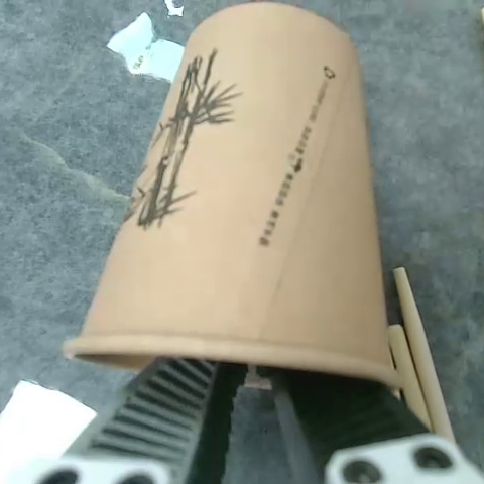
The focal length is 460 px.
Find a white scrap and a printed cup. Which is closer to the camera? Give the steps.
White scrap: at (147, 45), depth ≈ 18.4 cm
Printed cup: at (253, 192), depth ≈ 8.5 cm
Compare the depths: 8.5 < 18.4
Closer: printed cup
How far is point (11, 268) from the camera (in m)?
0.16
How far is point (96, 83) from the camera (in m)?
0.18
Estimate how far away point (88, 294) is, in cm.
16.0
